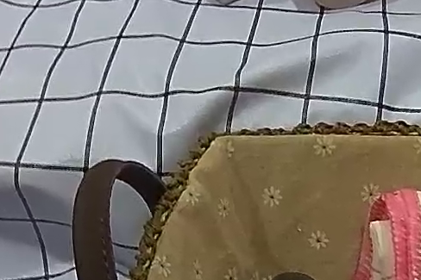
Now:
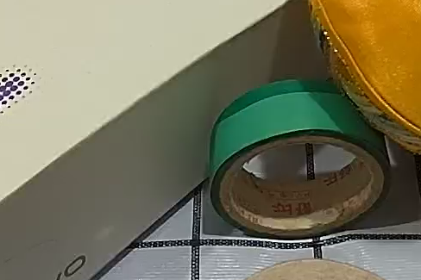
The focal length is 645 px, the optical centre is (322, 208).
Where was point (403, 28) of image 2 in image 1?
out of view
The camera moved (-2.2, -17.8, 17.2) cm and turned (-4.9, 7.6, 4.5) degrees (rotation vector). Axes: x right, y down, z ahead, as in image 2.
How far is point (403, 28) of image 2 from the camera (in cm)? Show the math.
Match in image 1: out of view, so can't triangulate
Estimated depth ≈ 13.0 cm
